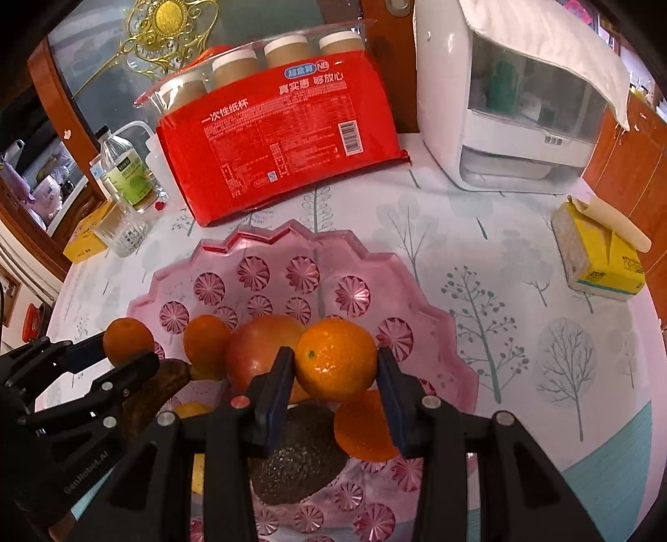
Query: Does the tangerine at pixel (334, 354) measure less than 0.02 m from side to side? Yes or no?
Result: no
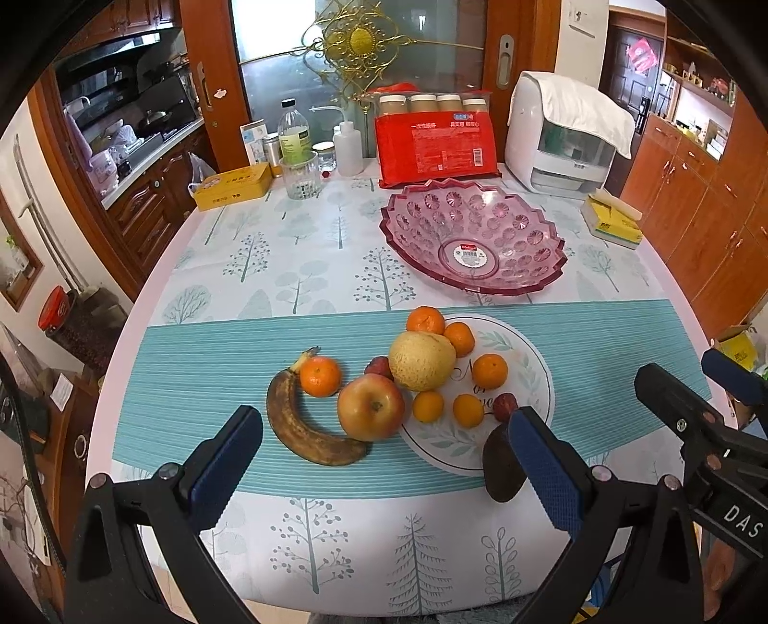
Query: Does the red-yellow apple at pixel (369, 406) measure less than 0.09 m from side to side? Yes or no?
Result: yes
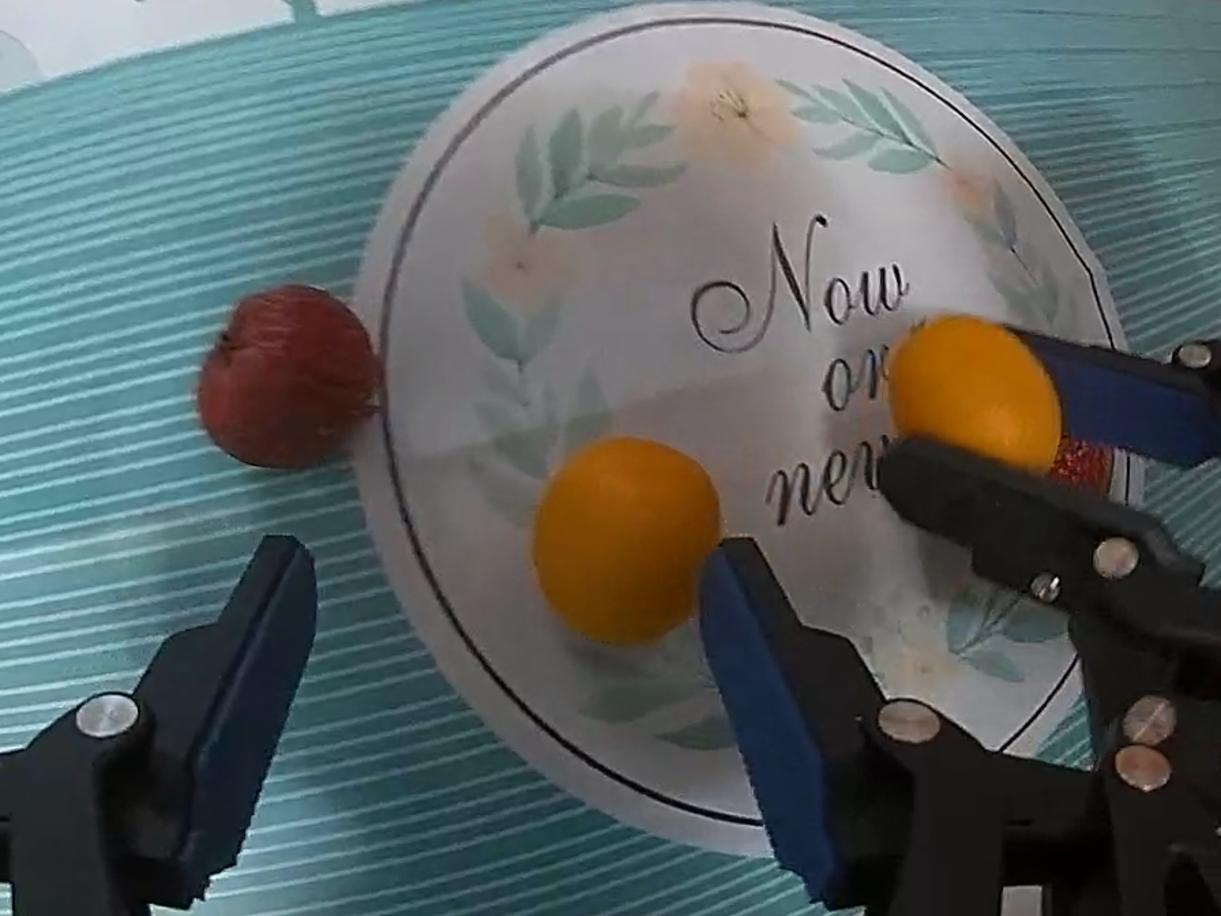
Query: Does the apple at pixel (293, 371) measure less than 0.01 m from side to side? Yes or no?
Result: no
